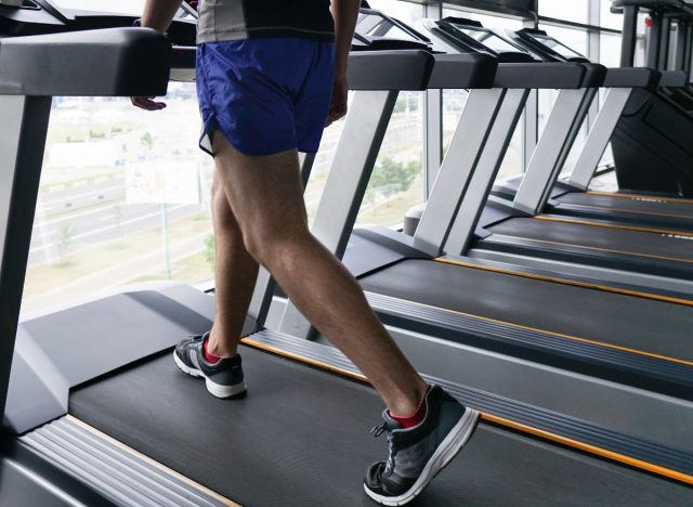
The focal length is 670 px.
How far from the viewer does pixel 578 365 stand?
2215mm

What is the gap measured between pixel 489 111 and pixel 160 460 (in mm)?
2408

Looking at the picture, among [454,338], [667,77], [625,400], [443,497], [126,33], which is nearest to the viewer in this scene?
[126,33]

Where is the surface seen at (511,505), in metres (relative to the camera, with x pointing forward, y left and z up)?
(1.36, -0.34, -0.51)

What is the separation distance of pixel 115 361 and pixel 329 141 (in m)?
2.17

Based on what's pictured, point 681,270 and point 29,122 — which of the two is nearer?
point 29,122

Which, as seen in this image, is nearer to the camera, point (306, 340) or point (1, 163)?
point (1, 163)

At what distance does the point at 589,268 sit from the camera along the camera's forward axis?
11.5 ft

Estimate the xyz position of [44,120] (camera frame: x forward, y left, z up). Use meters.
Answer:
(1.31, 0.59, 0.26)

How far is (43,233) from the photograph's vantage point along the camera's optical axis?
8.89 ft

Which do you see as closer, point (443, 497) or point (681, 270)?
point (443, 497)

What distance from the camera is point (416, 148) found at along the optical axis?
4.75m

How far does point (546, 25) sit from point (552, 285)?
4.32 metres

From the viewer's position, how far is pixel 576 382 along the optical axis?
212 centimetres

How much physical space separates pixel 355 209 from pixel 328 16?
0.99 m

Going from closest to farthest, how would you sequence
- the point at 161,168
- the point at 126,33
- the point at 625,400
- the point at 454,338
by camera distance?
the point at 126,33 < the point at 625,400 < the point at 454,338 < the point at 161,168

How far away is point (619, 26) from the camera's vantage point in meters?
8.42

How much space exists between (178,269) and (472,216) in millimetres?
1619

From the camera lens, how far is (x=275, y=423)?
5.58 feet

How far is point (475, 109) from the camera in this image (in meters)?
3.35

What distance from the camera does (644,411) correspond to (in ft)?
6.39

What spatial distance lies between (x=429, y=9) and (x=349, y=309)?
391 cm

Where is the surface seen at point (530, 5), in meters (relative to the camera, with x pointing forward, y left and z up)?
(5.74, -1.58, 2.12)
